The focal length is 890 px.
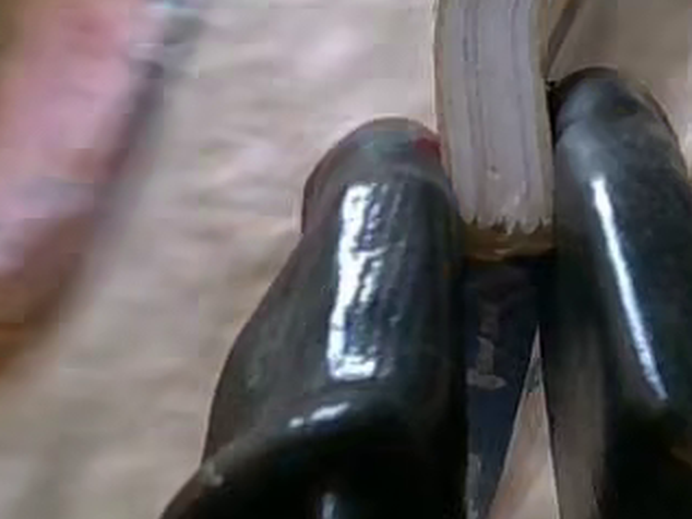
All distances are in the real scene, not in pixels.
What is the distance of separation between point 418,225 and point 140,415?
532 mm

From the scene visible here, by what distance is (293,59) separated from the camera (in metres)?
0.65

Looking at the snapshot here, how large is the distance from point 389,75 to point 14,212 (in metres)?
0.44

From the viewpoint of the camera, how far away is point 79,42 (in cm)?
91.3

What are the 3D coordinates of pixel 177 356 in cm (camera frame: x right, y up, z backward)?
(-10.5, -6.1, -56.8)

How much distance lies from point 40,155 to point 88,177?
49 mm

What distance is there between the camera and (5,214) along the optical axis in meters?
0.85

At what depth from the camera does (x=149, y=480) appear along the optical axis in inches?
20.79

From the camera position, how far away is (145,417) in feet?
1.85

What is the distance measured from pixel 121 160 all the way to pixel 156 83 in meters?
0.08

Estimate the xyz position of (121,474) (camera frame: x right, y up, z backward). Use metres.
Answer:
(-0.135, -0.131, -0.554)

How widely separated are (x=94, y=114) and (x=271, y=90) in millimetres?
276

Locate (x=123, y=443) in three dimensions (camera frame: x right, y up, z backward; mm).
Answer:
(-138, -115, -570)

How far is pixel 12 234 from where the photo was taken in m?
0.82

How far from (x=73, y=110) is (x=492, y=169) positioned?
84.0 cm

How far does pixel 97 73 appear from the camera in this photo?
0.87 metres

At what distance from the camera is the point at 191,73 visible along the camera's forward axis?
78.3 centimetres

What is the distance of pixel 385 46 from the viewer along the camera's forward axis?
1.835 feet
